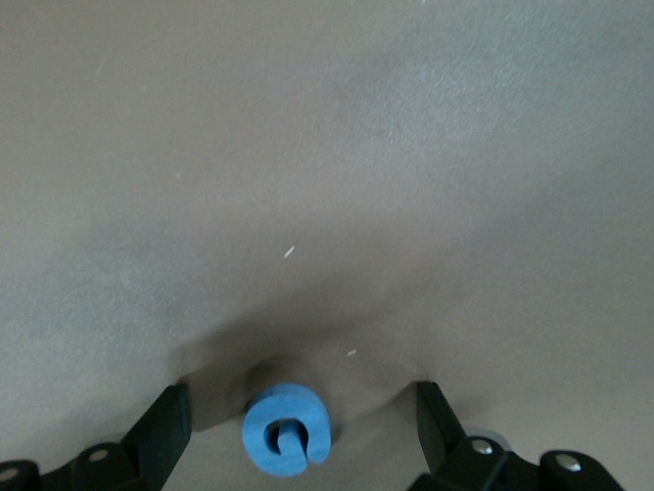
### The blue letter less wide than 2 cm? True or false?
False

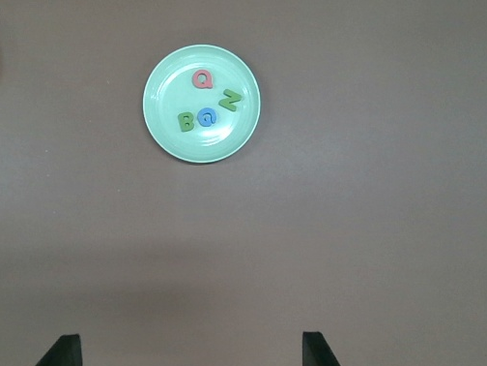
### The pale green plate less wide than 30 cm? True or false?
True

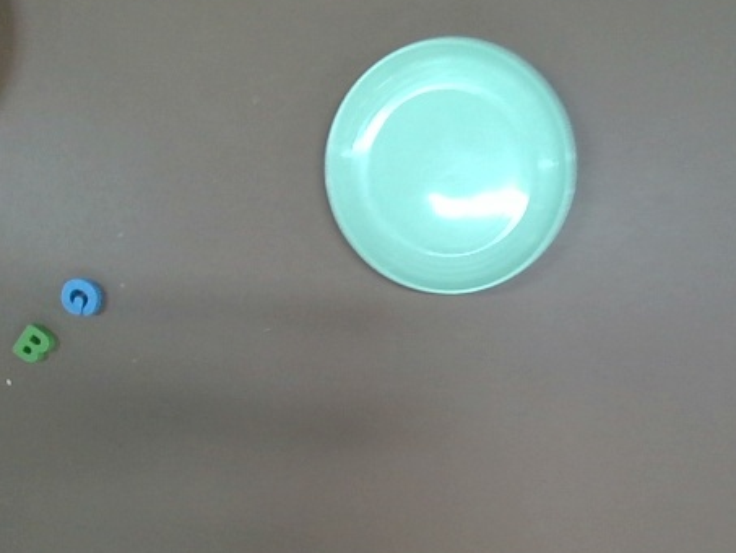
### The green plate less wide than 40 cm? True or false?
True

